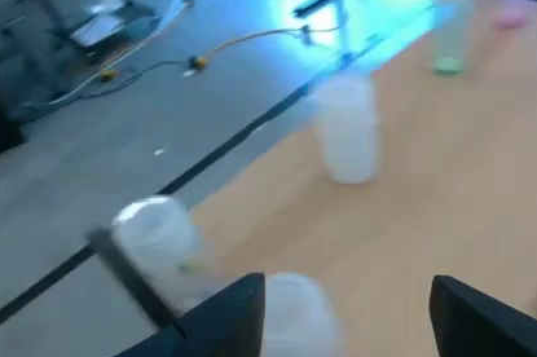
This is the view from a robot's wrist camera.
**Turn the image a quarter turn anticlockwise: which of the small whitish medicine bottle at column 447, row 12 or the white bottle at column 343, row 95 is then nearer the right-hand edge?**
the white bottle

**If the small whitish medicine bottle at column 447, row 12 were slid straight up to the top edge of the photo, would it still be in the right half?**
yes

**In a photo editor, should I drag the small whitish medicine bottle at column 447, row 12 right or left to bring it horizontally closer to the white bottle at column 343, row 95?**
left

